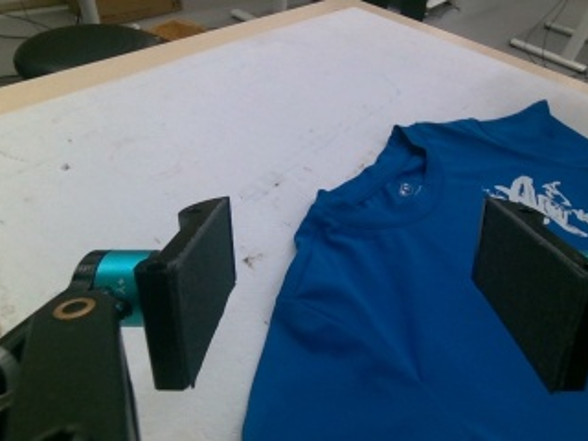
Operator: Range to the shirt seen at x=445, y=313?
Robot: about 9 in
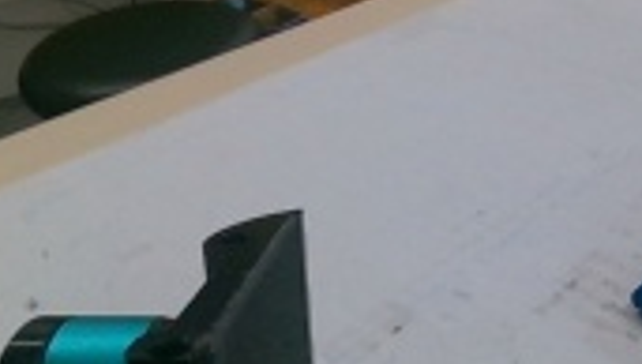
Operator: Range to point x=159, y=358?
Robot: about 3 in
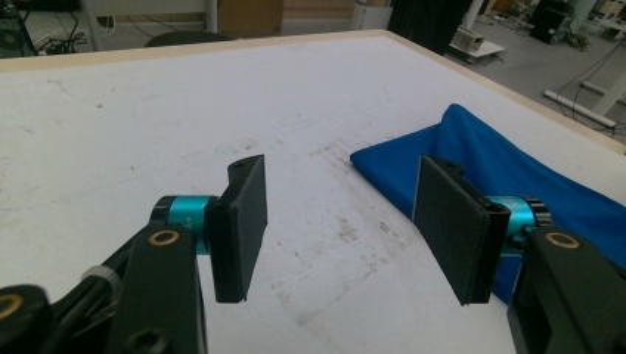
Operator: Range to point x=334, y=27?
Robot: about 108 in
